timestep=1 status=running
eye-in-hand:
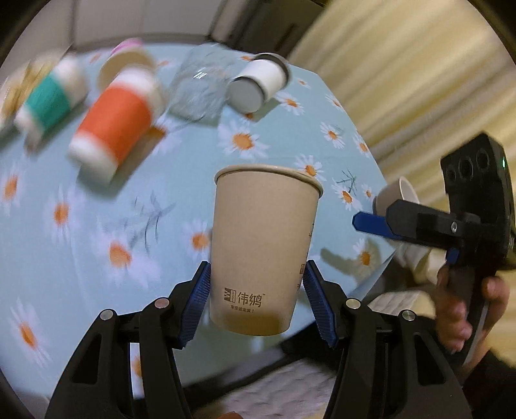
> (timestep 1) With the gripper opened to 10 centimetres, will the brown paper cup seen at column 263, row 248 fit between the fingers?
Yes.
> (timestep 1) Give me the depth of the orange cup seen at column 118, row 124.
11.7 centimetres.
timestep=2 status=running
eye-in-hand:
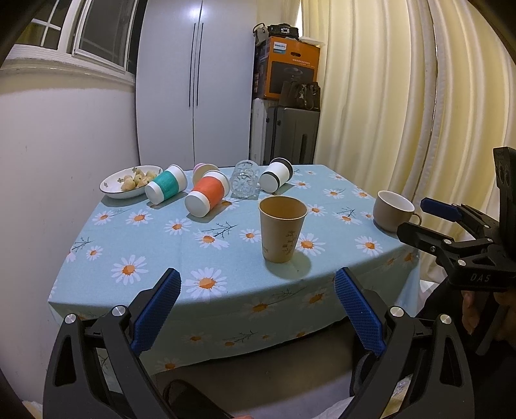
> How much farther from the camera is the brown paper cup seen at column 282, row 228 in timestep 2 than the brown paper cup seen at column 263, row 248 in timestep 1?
16.5 centimetres.
